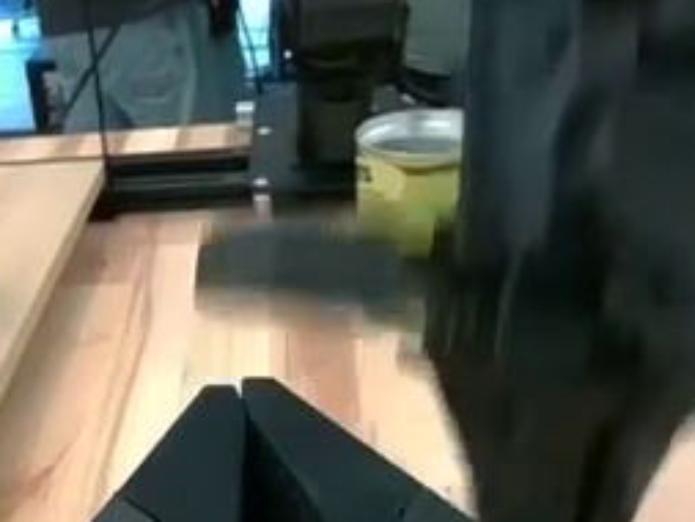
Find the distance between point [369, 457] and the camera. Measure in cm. 8.5 centimetres
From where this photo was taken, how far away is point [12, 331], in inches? 15.8 inches
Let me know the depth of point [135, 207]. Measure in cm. 63.0 centimetres
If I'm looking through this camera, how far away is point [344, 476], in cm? 8.0 centimetres
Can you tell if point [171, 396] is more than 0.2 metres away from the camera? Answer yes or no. yes
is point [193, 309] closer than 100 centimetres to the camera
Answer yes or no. yes
